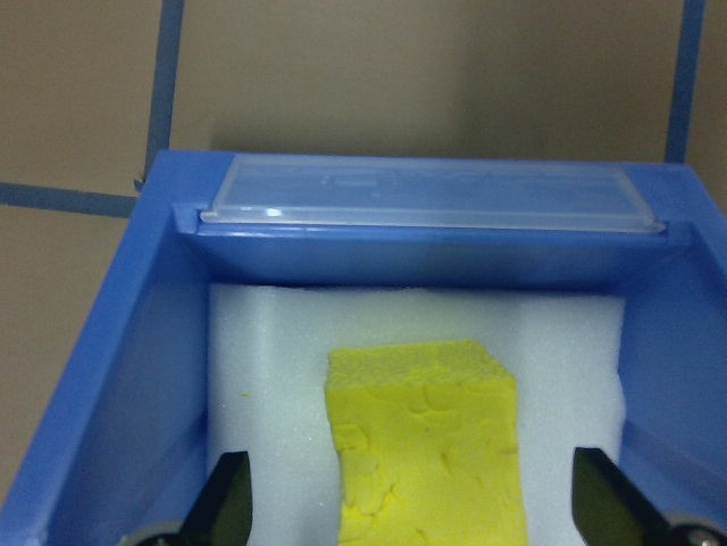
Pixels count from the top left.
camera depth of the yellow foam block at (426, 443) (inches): 6.2
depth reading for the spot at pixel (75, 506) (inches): 4.8
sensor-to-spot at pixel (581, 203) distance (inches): 7.3
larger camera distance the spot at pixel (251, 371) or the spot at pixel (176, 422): spot at pixel (251, 371)
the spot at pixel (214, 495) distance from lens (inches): 4.7
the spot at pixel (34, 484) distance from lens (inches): 4.5
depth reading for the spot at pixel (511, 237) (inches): 7.1
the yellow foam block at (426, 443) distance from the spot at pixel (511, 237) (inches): 2.9
